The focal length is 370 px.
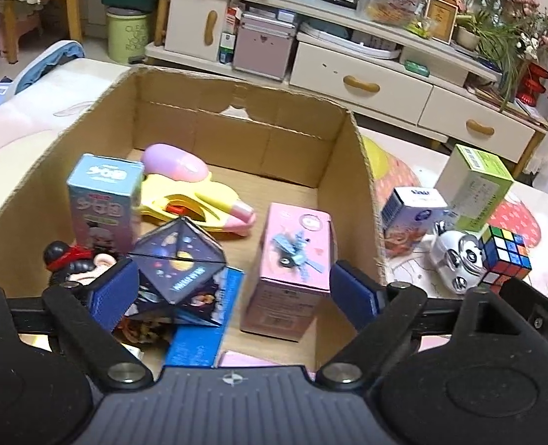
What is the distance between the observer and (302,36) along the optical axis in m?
1.20

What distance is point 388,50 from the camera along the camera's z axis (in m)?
1.21

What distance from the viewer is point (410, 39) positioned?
113.0cm

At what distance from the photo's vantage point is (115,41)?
136.8 centimetres

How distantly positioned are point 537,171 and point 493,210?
1.13m

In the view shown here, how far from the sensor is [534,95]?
121.5 centimetres

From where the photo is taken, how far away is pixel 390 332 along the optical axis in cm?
8.0

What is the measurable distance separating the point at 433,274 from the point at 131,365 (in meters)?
0.32

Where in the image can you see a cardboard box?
(348, 170)

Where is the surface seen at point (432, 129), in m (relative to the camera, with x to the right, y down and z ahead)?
(0.587, -0.327, 1.237)

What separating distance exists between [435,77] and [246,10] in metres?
0.74

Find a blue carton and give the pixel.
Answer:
[103,205]

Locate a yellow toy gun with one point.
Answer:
(187, 200)

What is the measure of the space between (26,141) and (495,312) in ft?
1.39

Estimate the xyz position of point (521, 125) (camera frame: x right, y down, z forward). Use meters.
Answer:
(0.924, -0.328, 1.112)

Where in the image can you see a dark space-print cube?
(180, 269)

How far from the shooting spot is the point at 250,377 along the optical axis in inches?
2.49

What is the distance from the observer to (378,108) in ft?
4.12

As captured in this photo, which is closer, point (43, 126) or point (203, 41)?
point (43, 126)

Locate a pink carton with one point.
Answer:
(294,259)

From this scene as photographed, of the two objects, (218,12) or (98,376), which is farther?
(218,12)

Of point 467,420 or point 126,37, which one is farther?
point 126,37
